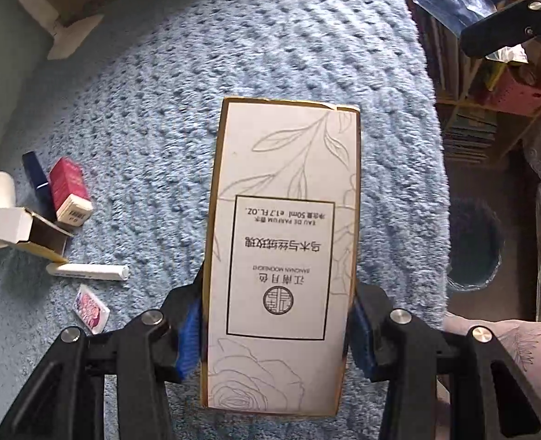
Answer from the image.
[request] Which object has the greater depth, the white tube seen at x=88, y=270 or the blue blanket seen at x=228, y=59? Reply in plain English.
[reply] Looks like the blue blanket.
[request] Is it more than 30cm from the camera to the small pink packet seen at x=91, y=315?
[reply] No.
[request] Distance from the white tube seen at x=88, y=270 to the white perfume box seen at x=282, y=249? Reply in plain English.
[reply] It's about 21.4cm.
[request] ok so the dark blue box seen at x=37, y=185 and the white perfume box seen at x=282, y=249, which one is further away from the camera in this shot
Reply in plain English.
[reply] I think the dark blue box.
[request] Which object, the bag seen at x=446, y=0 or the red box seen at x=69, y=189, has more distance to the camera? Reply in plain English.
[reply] The red box is the more distant one.
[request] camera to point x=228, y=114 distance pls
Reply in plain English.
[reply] It's 8.8cm away.
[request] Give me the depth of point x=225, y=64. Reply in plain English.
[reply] Roughly 25.1cm from the viewpoint.
